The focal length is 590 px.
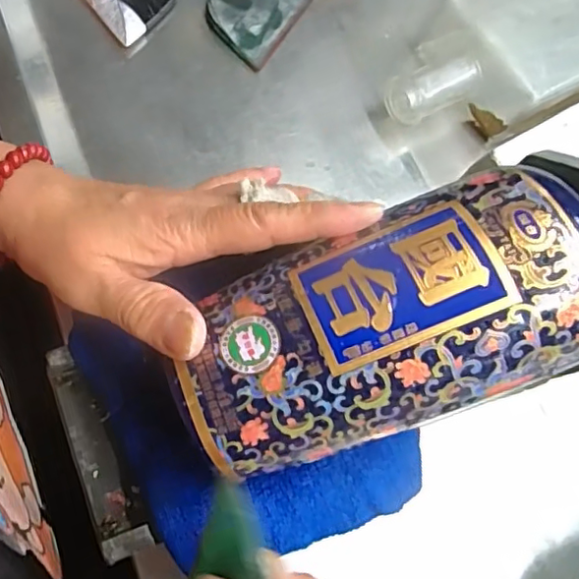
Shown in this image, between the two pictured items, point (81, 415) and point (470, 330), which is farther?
point (81, 415)

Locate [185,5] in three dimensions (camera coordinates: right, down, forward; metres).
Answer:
(-0.072, -0.193, 0.394)

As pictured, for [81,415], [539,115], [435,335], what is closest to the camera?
[435,335]

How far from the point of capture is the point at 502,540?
1.195 ft

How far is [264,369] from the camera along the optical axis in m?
0.22

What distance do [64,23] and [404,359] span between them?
32.1 centimetres

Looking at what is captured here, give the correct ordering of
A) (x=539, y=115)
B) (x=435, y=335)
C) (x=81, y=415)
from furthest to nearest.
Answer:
(x=539, y=115)
(x=81, y=415)
(x=435, y=335)

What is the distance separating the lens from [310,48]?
40.7 cm

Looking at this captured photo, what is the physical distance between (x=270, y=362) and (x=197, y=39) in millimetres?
264

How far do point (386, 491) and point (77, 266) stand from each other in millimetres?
178

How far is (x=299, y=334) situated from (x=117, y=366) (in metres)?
0.10

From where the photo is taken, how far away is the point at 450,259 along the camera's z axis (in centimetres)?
21.9

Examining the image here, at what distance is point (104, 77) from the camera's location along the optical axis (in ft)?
1.21

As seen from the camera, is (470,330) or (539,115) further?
(539,115)

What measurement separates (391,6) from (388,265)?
293 millimetres

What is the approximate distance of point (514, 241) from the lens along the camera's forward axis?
0.721ft

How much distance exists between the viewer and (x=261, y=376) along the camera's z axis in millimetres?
217

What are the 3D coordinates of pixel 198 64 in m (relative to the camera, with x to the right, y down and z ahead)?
(-0.062, -0.148, 0.383)

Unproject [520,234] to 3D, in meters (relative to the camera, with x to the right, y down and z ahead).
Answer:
(0.077, -0.019, 0.220)

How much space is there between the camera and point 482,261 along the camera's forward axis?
0.718ft

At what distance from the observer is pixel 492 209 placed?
0.23m

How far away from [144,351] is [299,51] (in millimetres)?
242
